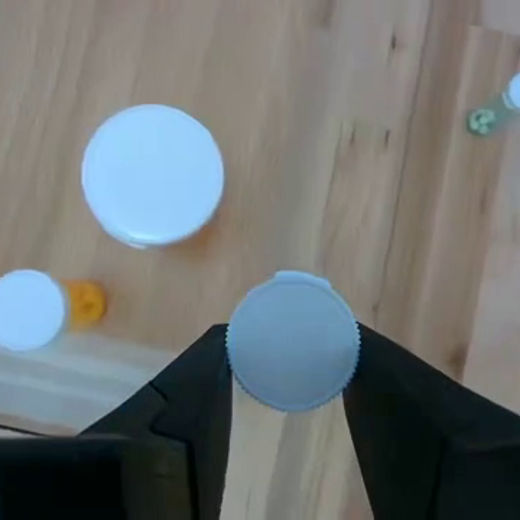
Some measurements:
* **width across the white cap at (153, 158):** 4.5 cm.
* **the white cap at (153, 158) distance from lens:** 15.1 cm.
